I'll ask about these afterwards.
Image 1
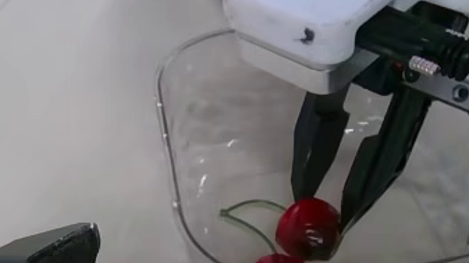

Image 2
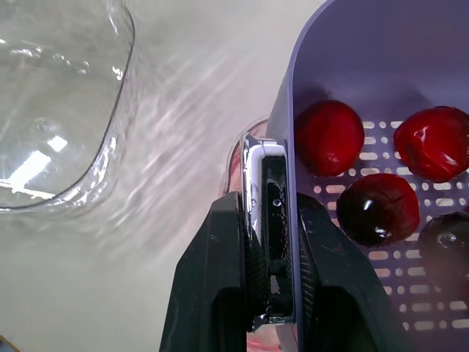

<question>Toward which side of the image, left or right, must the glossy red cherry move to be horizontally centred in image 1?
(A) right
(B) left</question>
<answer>B</answer>
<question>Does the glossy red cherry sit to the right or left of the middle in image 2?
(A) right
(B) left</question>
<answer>A</answer>
